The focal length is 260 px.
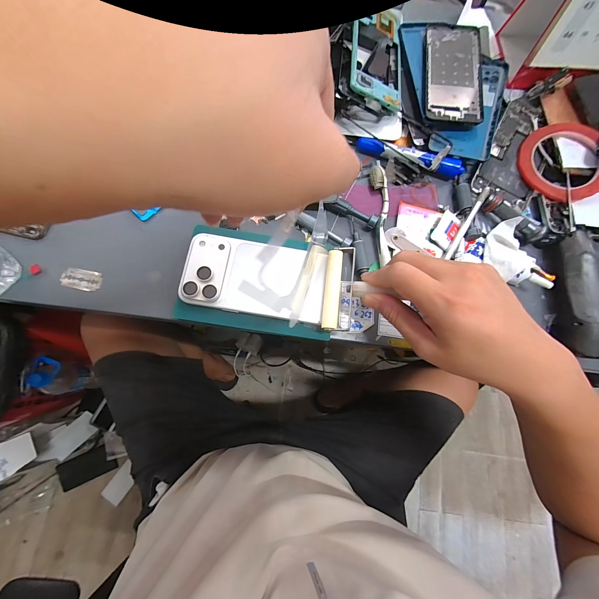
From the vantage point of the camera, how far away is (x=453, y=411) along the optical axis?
0.51m

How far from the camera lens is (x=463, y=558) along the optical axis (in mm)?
868

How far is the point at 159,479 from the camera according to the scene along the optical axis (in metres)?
0.40

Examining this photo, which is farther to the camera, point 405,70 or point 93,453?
point 93,453

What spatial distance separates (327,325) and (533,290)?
26.1 cm

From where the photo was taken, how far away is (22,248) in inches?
11.29

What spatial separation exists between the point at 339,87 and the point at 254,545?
1.551 feet

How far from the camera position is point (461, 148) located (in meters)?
0.34

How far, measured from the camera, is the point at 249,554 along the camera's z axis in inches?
7.81

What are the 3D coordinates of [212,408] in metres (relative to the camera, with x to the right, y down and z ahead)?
(-0.175, 0.218, 0.526)

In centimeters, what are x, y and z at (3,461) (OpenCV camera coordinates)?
(-78.9, 43.1, 69.9)

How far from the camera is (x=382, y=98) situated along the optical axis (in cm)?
33.1

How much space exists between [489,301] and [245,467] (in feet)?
1.05

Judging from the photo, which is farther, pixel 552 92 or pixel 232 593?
pixel 552 92

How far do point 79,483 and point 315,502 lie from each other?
1.02 metres

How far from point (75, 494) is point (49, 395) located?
0.39 metres

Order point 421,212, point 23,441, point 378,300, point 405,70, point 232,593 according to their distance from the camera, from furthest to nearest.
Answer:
point 23,441
point 405,70
point 421,212
point 378,300
point 232,593

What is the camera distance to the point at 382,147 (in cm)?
33.3

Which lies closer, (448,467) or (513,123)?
(513,123)

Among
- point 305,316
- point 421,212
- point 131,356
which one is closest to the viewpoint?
point 305,316

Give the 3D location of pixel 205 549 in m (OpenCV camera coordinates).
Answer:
(-0.076, 0.202, 0.213)

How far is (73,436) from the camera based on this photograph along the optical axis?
0.88 meters

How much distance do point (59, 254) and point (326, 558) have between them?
15.95 inches
